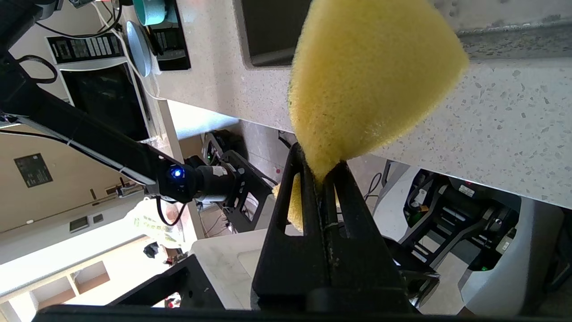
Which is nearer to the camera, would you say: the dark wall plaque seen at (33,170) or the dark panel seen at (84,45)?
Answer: the dark panel
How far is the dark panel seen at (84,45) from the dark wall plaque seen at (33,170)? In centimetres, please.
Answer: 233.8 cm
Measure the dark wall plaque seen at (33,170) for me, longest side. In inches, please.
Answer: 11.8 in
